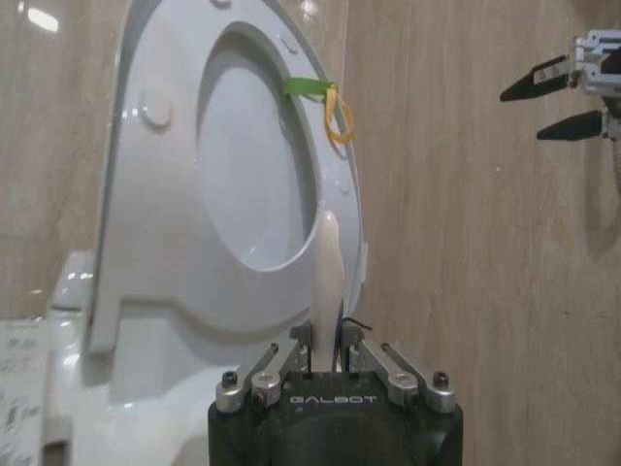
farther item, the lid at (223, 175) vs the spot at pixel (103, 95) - the spot at pixel (103, 95)
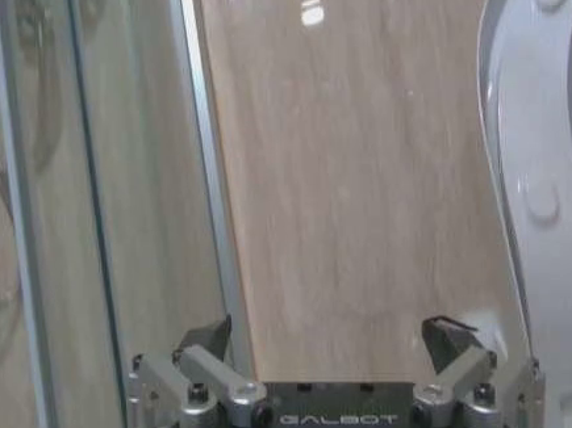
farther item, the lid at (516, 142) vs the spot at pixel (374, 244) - the spot at pixel (374, 244)
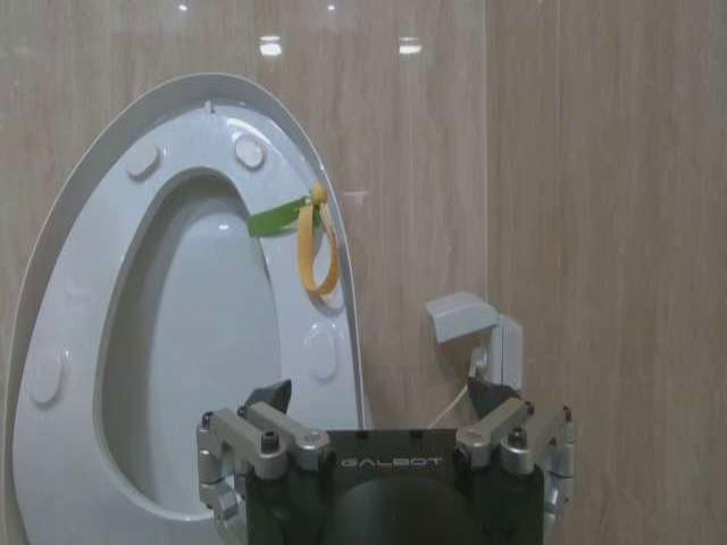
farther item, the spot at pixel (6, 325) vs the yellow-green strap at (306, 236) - the spot at pixel (6, 325)
